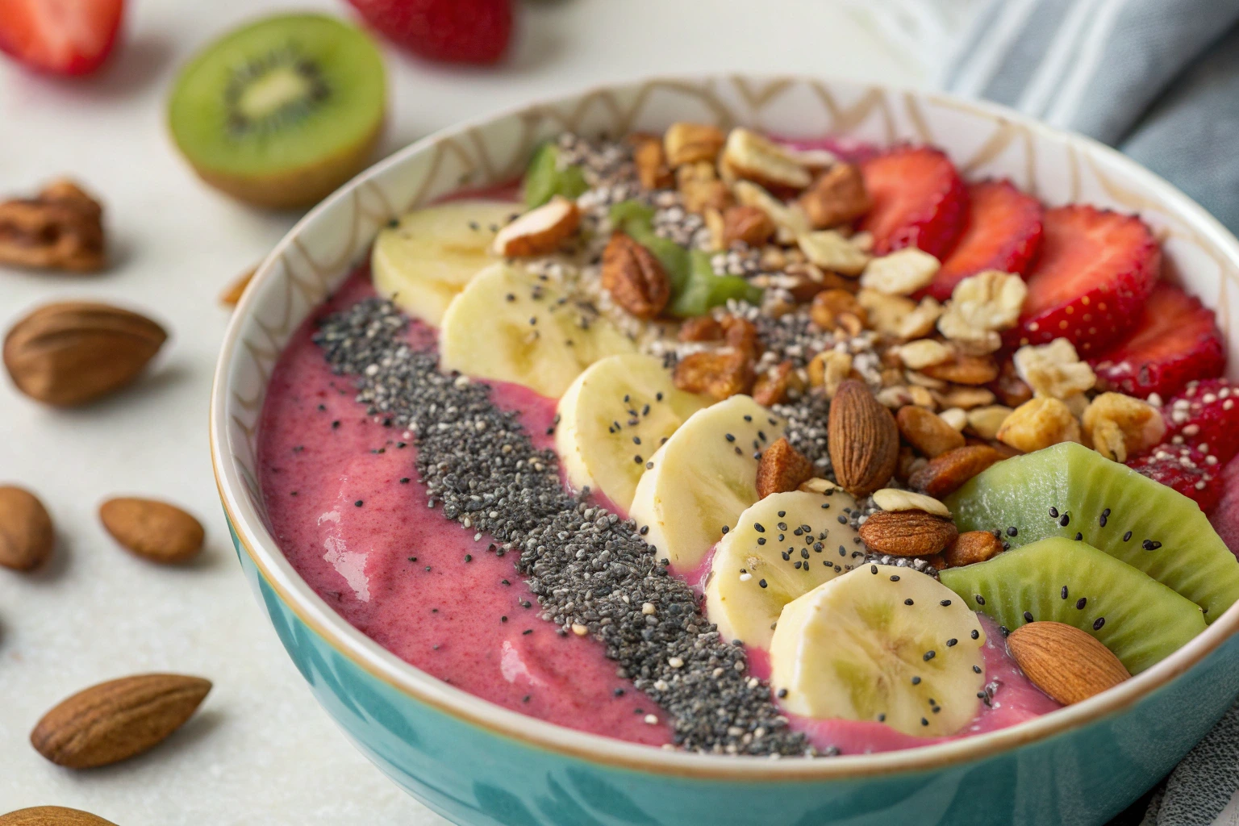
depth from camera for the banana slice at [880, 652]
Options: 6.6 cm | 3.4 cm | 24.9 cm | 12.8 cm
24.9 cm
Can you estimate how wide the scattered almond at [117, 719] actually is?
1.2 cm
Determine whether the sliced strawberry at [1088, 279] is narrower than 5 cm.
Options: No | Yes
Yes
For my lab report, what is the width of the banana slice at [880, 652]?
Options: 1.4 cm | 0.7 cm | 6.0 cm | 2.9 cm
2.9 cm
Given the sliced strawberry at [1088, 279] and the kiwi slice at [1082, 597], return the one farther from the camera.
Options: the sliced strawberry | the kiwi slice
the sliced strawberry
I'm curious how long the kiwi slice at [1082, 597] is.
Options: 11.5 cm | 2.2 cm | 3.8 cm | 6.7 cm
3.8 cm
